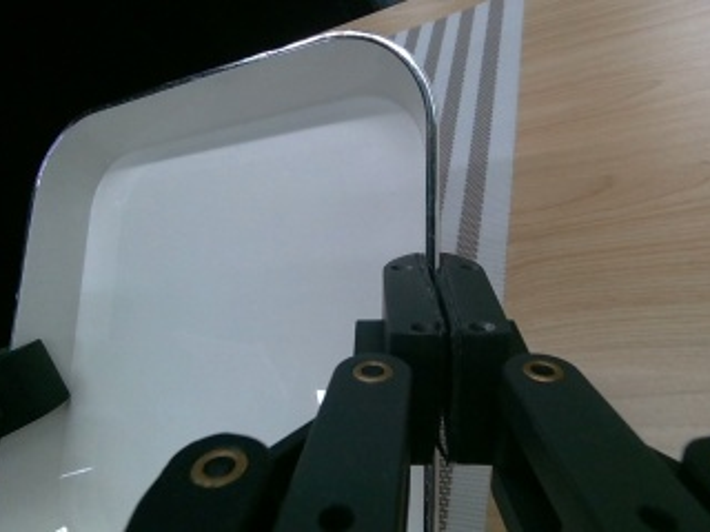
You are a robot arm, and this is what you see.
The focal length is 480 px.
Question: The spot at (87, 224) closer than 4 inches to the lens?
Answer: no

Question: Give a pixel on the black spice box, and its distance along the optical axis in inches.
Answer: not in view

